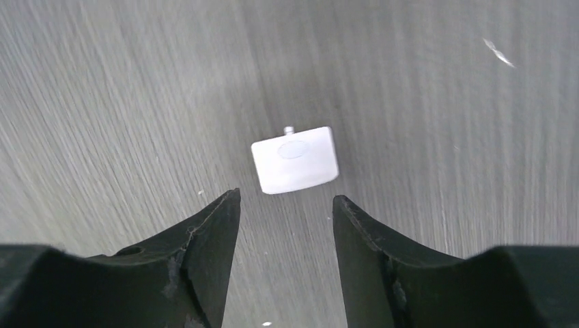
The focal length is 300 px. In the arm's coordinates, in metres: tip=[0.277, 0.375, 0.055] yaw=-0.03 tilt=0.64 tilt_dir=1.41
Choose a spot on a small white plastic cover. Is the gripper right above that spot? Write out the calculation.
Small white plastic cover: pixel (294, 157)
Where the gripper would land: (280, 176)
Gap right in the picture ≈ 0.009 m
Gap up in the picture ≈ 0.012 m
Picture right, in the arm's axes = (cos(yaw), sin(yaw)) = (cos(-0.03), sin(-0.03)) = (1.000, -0.030)
Picture up, in the arm's axes = (-sin(yaw), cos(yaw)) = (0.030, 1.000)
Move = gap right × picture right + gap up × picture up = 0.009 × (1.000, -0.030) + 0.012 × (0.030, 1.000) = (0.009, 0.012) m
Target = tip + move = (0.277, 0.375) + (0.009, 0.012) = (0.286, 0.387) m
Distance to move = √(0.009² + 0.012²) = 0.015 m
Lined up (within 0.02 m)? 0.015 < 0.02, so yes
